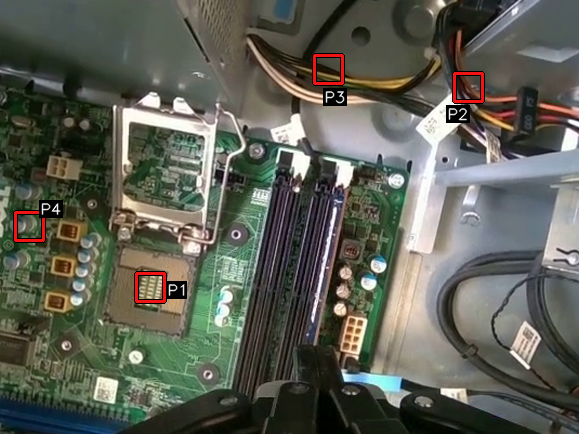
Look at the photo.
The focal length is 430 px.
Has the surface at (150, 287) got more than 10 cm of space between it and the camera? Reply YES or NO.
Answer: YES
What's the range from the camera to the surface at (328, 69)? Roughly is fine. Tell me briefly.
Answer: 22 cm, roughly.
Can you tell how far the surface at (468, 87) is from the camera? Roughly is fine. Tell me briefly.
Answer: Somewhere near 19 cm.
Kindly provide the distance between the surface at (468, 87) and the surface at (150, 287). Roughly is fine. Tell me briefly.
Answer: About 18 cm, straight-line.
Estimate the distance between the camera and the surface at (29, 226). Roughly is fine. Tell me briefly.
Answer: Depth: 21 cm.
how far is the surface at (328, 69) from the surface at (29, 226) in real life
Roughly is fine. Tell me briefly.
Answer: It comes to 17 cm.
